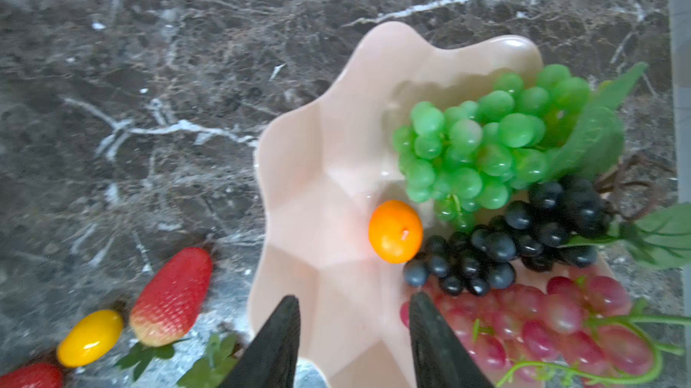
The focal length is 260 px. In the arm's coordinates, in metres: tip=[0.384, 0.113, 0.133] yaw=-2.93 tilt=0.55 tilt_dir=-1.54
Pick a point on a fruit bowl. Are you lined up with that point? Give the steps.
Fruit bowl: pixel (317, 180)
Where the gripper would land: (338, 243)
Gap right in the picture: about -0.016 m
Gap up in the picture: about 0.045 m
Picture right, in the arm's axes = (cos(yaw), sin(yaw)) = (cos(-2.93), sin(-2.93)) = (-0.978, -0.210)
Picture up, in the arm's axes = (-sin(yaw), cos(yaw)) = (0.210, -0.978)
Move = gap right * picture right + gap up * picture up = -0.016 * (-0.978, -0.210) + 0.045 * (0.210, -0.978) = (0.025, -0.041) m
New position = tip + move = (0.384, 0.113) + (0.025, -0.041) = (0.409, 0.072) m
Distance to move = sqrt(0.025^2 + (-0.041)^2) = 0.048 m
Lined up (within 0.02 m)? 0.048 >= 0.02, so no
